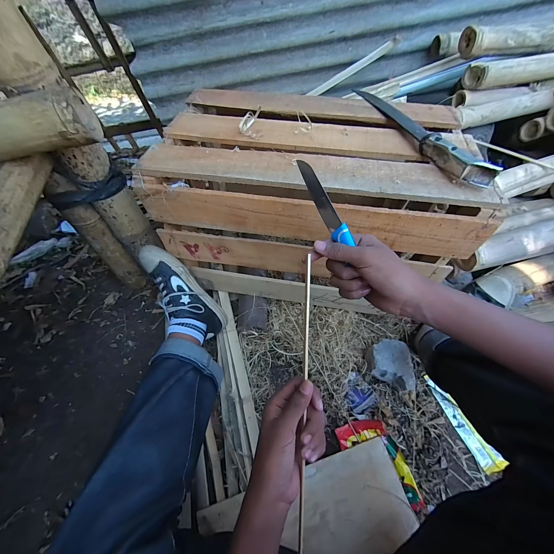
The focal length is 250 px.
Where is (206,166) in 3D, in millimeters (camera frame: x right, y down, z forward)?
(-118, -184, 413)

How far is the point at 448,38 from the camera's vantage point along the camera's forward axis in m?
0.866

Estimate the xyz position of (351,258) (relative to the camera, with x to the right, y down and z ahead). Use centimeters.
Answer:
(8.3, -2.0, 27.8)

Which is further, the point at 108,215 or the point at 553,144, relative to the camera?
the point at 553,144

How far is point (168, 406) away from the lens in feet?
1.378

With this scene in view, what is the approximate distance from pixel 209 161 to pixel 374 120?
349mm

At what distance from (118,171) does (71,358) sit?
49.7 cm

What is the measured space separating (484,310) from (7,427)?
92.1cm

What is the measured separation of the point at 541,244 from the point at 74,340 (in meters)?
1.185

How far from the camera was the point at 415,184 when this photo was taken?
0.384 metres

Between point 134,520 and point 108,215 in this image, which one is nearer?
point 134,520

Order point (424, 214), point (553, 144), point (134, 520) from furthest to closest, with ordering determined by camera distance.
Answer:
point (553, 144)
point (424, 214)
point (134, 520)

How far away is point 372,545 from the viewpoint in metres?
0.476

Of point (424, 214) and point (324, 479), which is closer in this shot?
point (424, 214)

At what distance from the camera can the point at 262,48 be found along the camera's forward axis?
2.856 ft

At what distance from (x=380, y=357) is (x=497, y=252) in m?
0.351

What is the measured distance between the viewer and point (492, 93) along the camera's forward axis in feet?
2.309

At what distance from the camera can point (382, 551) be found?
47.1 cm

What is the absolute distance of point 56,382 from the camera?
0.616m

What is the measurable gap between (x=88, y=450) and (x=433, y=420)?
0.780m

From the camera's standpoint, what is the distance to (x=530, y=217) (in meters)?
0.638

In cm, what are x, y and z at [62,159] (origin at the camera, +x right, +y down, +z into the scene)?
(-39.8, -21.8, 46.2)

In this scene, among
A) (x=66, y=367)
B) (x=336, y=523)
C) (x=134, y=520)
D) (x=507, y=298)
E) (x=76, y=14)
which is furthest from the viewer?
(x=76, y=14)
